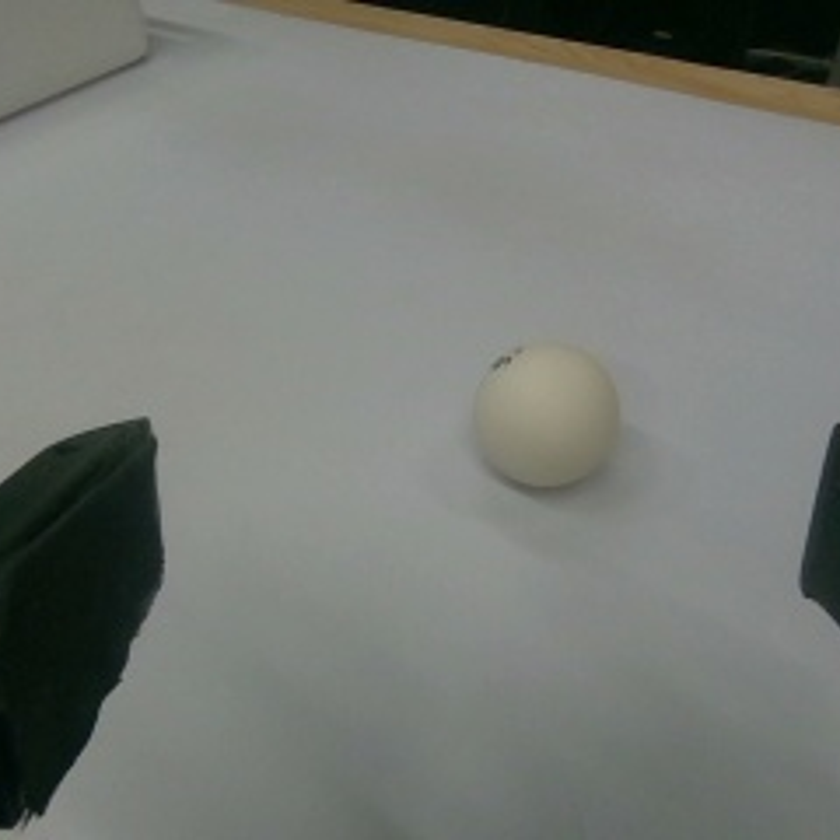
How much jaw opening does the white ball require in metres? 0.038 m
